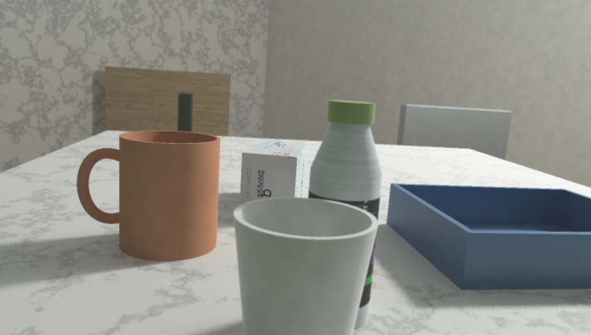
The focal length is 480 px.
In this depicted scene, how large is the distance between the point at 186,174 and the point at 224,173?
1.270 ft

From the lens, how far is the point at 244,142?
116.2cm

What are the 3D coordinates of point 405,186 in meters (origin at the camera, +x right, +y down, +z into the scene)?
(0.127, 0.022, 0.547)

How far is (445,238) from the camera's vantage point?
0.415 meters

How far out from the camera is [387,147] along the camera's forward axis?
4.095 ft

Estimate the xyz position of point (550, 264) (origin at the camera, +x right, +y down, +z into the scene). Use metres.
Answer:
(0.212, 0.080, 0.395)

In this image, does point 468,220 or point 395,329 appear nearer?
point 395,329

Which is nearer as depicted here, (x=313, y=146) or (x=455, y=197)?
(x=455, y=197)

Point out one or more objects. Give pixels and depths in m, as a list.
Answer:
- mug [161,193]: 0.393 m
- box [274,170]: 0.536 m
- tray [497,249]: 0.384 m

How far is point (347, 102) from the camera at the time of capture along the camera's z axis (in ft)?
0.958

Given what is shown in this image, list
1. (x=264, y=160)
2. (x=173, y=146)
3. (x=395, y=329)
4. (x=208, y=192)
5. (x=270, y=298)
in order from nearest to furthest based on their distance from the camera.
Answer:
1. (x=270, y=298)
2. (x=395, y=329)
3. (x=173, y=146)
4. (x=208, y=192)
5. (x=264, y=160)

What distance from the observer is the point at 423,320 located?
33.1 centimetres

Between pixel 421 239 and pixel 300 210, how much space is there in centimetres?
22.2

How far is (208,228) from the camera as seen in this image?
42.5 cm

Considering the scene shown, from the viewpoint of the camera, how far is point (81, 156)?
845mm

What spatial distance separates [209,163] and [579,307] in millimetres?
319

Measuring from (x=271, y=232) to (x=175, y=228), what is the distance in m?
0.208

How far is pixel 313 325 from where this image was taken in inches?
8.83
